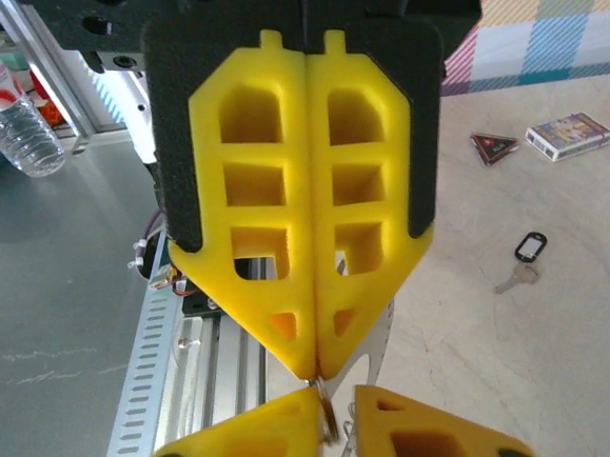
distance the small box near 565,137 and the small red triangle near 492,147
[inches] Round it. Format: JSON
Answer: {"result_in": 4}
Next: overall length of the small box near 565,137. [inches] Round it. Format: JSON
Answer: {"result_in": 4}
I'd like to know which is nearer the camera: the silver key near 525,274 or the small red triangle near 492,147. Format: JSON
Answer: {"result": "silver key"}
